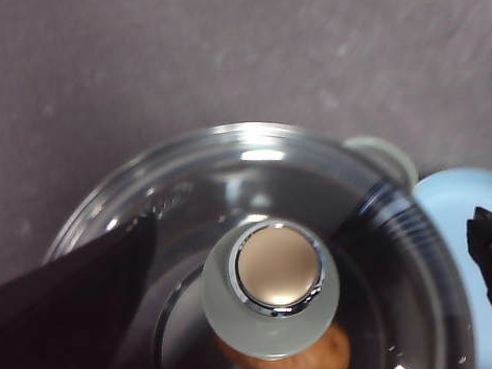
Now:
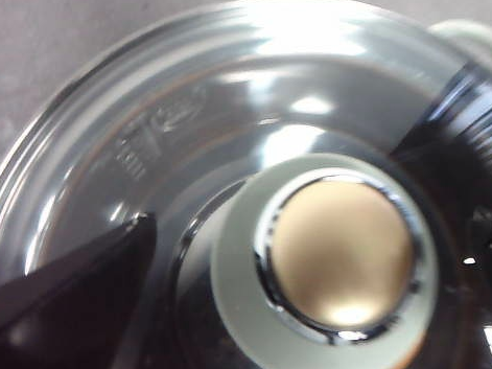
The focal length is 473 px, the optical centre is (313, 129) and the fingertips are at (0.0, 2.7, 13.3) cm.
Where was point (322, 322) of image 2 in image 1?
[267, 303]
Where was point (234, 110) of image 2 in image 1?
[210, 203]
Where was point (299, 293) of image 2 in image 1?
[253, 287]
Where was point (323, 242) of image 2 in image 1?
[267, 259]
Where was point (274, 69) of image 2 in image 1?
[240, 173]
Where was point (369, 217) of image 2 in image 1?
[293, 245]
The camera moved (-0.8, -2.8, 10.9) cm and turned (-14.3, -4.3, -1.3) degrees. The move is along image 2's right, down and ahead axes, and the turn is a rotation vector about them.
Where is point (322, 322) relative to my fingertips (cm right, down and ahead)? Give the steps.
In image 1: (267, 303)
Lens distortion: small
Without the rotation = (267, 303) rotated by (14.3, 4.3, 1.3) degrees = (302, 177)
Shift in y = 177 − 322 = -145 px
Pixels from centre = 177 − 129 = 48 px
Depth = (focal length × move down − pixels from centre × move ahead) / shift = (473 × (-2.8) − 48 × 10.9) / (-145) = (-1324.4 − 523.2) / (-145) = -1847.6 / (-145) = 12.7 cm
Right of the camera = (x − centre x) × depth / focal length = (322 − 313) × 12.7 / 473 = 0.2 cm
Down from the camera = (y − centre y) × depth / focal length = (322 − 129) × 12.7 / 473 = 5.2 cm
Offset = (right, down, depth) − fingertips = (0.2, 5.2, 12.7) − (0.0, 2.7, 13.3) = (0.2, 2.5, -0.6) cm
Would closing now pinch that exact spot? no
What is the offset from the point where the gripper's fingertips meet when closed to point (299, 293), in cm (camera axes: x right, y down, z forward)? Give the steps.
In image 1: (253, 287)
Lens distortion: small
Without the rotation = (253, 287) rotated by (14.3, 4.3, 1.3) degrees = (289, 162)
Shift in y = 162 − 293 = -131 px
Pixels from centre = 162 − 129 = 33 px
Depth = (focal length × move down − pixels from centre × move ahead) / shift = (473 × (-2.8) − 33 × 10.9) / (-131) = (-1324.4 − 359.7) / (-131) = -1684.1 / (-131) = 12.9 cm
Right of the camera = (x − centre x) × depth / focal length = (299 − 313) × 12.9 / 473 = -0.4 cm
Down from the camera = (y − centre y) × depth / focal length = (293 − 129) × 12.9 / 473 = 4.5 cm
Offset = (right, down, depth) − fingertips = (-0.4, 4.5, 12.9) − (0.0, 2.7, 13.3) = (-0.4, 1.8, -0.4) cm
Would closing now pinch that exact spot? maybe
